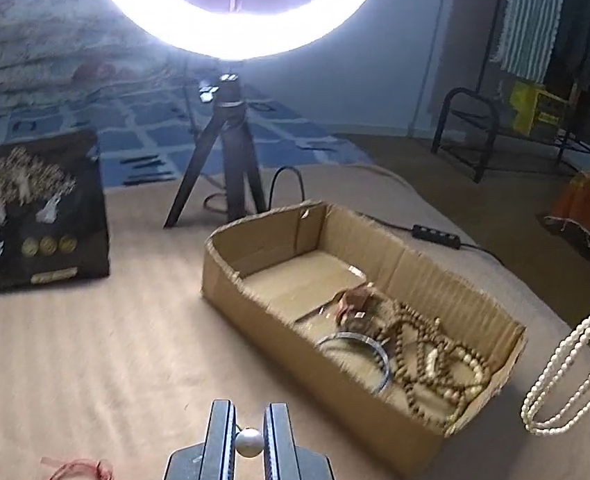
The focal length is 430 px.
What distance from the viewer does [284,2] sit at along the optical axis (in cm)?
35.0

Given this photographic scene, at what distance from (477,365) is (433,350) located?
0.05 meters

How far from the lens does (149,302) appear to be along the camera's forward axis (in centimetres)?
37.8

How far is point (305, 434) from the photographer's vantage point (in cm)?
28.6

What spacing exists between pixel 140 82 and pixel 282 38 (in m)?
0.83

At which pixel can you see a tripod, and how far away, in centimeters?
(232,160), 41.1 centimeters

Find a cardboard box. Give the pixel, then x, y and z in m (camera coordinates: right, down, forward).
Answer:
(418,445), at (0.083, 0.128, 0.244)

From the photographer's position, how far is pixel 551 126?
6.778 feet

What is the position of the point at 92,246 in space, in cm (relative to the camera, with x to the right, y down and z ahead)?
(-19.1, 0.2, 37.4)

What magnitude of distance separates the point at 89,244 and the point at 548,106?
238.1 cm

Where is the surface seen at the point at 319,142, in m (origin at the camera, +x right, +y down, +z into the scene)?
(0.054, -0.204, 0.882)

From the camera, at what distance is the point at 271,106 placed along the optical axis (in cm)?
110.7

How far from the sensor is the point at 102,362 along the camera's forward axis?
12.13 inches

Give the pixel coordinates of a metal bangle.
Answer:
(356, 348)

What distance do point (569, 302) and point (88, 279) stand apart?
1.35 m

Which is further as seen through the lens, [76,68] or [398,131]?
[398,131]

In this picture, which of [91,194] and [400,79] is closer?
[91,194]

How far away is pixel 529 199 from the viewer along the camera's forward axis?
6.193 ft

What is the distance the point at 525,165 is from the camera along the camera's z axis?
232.5cm
